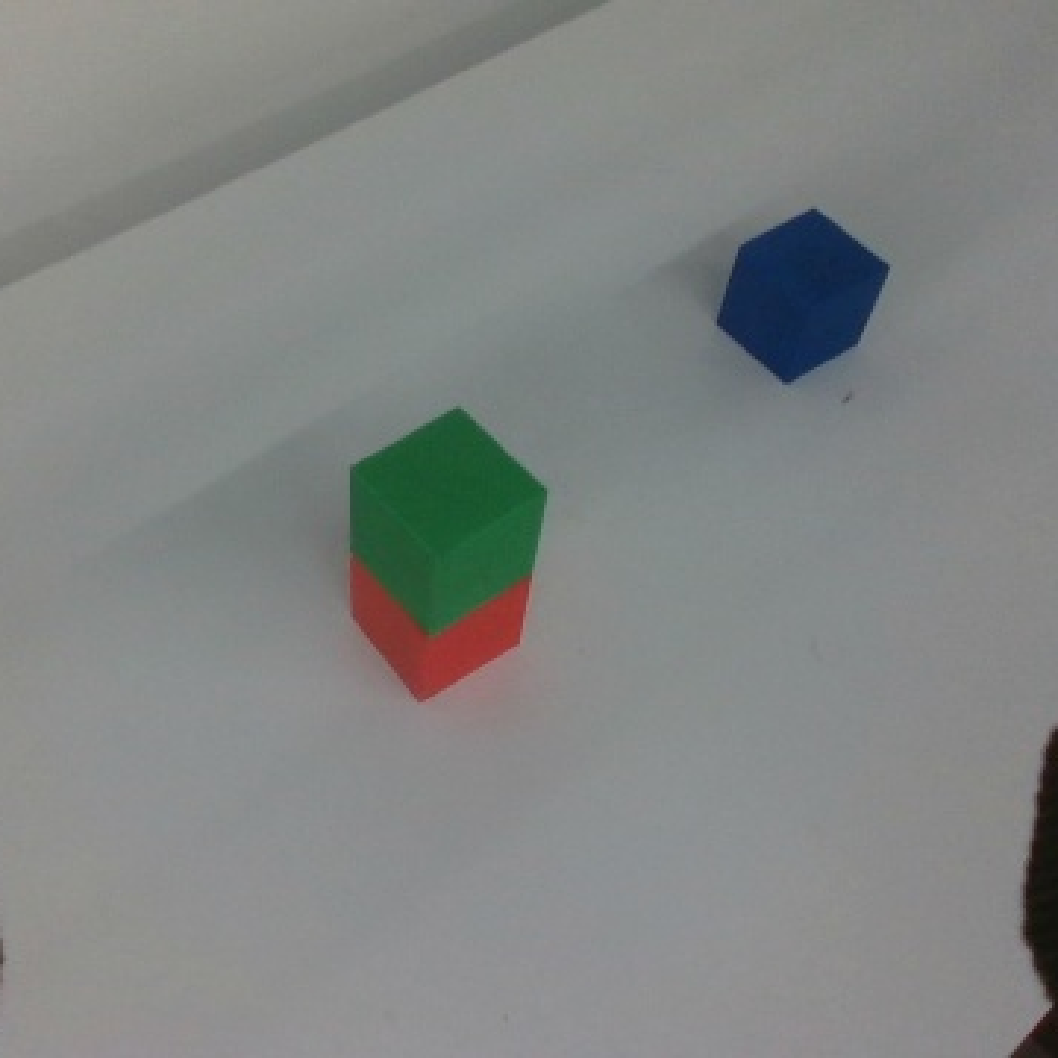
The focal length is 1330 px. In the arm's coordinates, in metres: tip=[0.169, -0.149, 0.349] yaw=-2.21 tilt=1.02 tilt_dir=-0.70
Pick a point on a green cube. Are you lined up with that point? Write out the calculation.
Green cube: pixel (445, 498)
Spot straight below the gripper: below the image
Error right in the image ≈ 0.015 m
Error up in the image ≈ 0.231 m
Image right, in the arm's axes = (cos(yaw), sin(yaw)) = (cos(-2.21), sin(-2.21)) = (-0.597, -0.803)
Image up, in the arm's axes = (-sin(yaw), cos(yaw)) = (0.803, -0.597)
Move = error right × image right + error up × image up = 0.015 × (-0.597, -0.803) + 0.231 × (0.803, -0.597) = (0.177, -0.150) m
Target = tip + move = (0.169, -0.149) + (0.177, -0.150) = (0.346, -0.299) m
Distance to move = √(0.177² + (-0.150)²) = 0.232 m
Lined up (within 0.02 m)? 0.232 ≥ 0.02, so no
